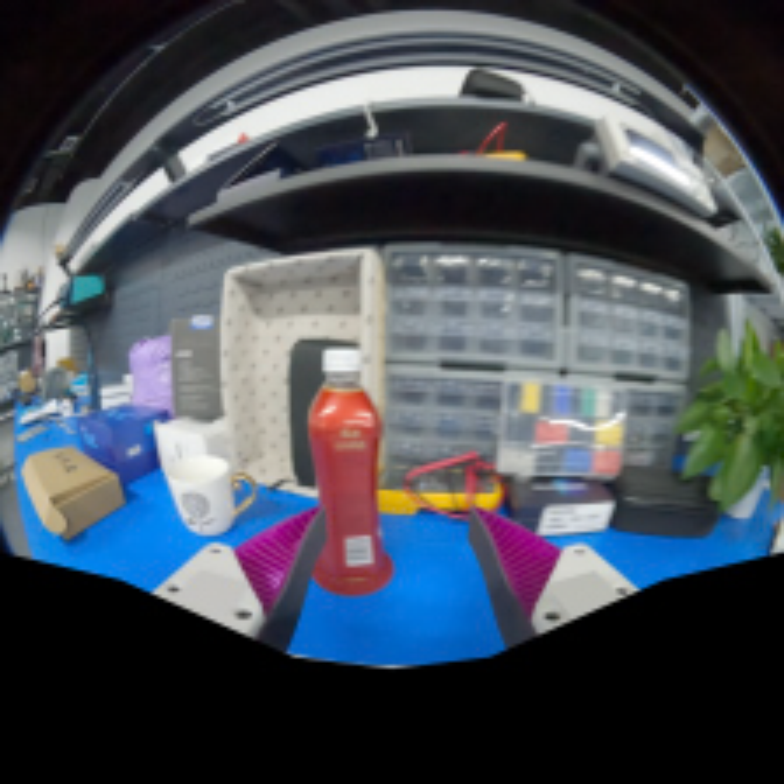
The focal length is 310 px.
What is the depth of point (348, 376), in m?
0.234
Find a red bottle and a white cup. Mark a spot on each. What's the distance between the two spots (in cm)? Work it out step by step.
Red bottle: at (344, 425), depth: about 22.6 cm
White cup: at (201, 484), depth: about 27.8 cm
Difference across the image: about 19.4 cm
Depth difference = 27.8 - 22.6 = 5.2 cm
Straight-line distance = sqrt(difference across the image^2 + depth difference^2) = sqrt(19.4^2 + 5.2^2) = 20.1 cm
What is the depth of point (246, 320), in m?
0.471
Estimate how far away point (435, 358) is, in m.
0.459
